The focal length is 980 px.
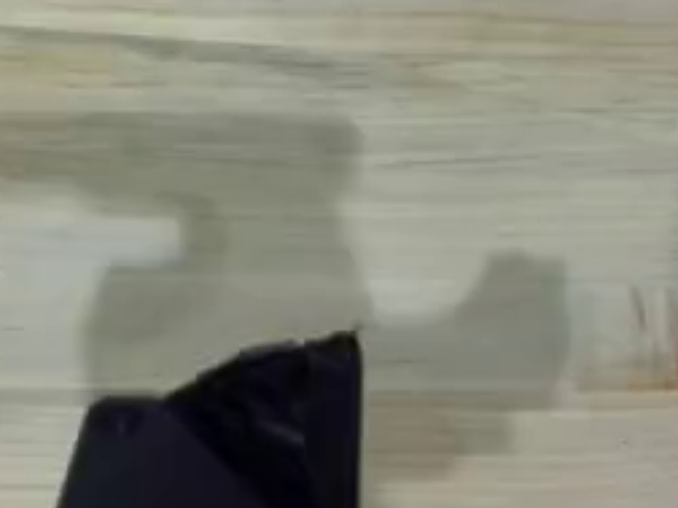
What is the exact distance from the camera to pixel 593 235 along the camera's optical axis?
0.420m

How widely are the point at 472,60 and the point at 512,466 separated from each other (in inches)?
6.78

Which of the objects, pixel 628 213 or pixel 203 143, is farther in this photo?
pixel 628 213

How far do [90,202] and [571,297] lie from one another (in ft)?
0.667

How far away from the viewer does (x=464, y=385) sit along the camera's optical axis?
41.0 centimetres

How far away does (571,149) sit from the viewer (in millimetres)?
418

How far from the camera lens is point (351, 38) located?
401mm

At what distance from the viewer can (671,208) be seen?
0.426 meters

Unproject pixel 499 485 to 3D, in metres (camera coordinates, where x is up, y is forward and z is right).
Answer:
(-0.098, 0.412, 0.068)

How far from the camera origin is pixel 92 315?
1.259 feet

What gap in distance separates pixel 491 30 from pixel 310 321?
143 millimetres

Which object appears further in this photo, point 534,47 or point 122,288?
point 534,47

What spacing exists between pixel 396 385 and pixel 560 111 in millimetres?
136

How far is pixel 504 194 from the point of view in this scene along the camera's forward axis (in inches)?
16.24

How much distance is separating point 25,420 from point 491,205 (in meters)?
0.206

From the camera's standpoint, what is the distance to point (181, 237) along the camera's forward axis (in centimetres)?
39.0

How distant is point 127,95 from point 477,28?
0.146 metres

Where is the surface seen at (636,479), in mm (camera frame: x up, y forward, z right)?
(-99, 423, 130)

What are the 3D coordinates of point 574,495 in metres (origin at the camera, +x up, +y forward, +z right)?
(-0.105, 0.418, 0.102)

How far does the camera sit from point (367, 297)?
15.85 inches
